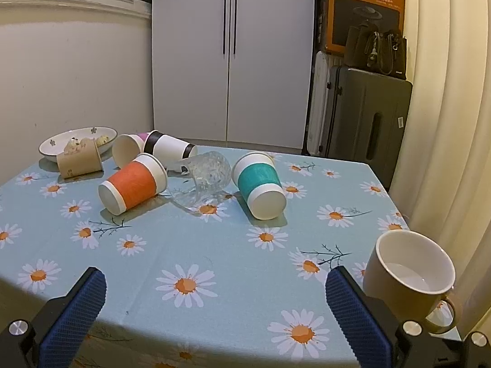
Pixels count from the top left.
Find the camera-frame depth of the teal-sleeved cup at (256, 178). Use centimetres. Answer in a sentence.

The teal-sleeved cup at (256, 178) sits 39.9 centimetres from the camera.

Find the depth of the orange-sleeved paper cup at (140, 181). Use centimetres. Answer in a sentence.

The orange-sleeved paper cup at (140, 181) sits 40.5 centimetres from the camera.

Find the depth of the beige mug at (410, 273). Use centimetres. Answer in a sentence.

The beige mug at (410, 273) sits 26.3 centimetres from the camera.

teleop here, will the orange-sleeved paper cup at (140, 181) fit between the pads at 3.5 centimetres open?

nope

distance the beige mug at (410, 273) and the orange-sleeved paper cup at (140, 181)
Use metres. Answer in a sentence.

In the real scene, the beige mug at (410, 273) and the orange-sleeved paper cup at (140, 181) are separated by 0.389 metres, point to point.

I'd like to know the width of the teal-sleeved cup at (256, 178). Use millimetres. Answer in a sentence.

The breadth of the teal-sleeved cup at (256, 178) is about 59 millimetres.

